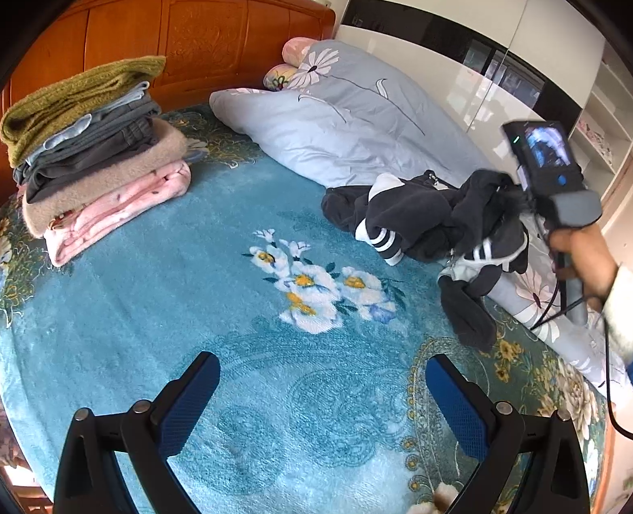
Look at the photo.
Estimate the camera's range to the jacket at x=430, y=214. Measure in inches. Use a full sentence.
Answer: The jacket at x=430, y=214 is at a depth of 12 in.
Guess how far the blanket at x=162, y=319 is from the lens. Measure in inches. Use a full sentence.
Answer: The range from the camera to the blanket at x=162, y=319 is 10 in.
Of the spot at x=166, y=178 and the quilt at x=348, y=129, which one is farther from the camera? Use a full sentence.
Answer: Between the quilt at x=348, y=129 and the spot at x=166, y=178, the greater distance from the camera belongs to the quilt at x=348, y=129.
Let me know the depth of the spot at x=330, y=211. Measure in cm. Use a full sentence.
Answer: Relative to the camera, the spot at x=330, y=211 sits at a depth of 42 cm.
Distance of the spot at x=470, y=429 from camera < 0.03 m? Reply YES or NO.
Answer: NO
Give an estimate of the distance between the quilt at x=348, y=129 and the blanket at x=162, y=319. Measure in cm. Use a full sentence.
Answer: The distance from the quilt at x=348, y=129 to the blanket at x=162, y=319 is 52 cm.
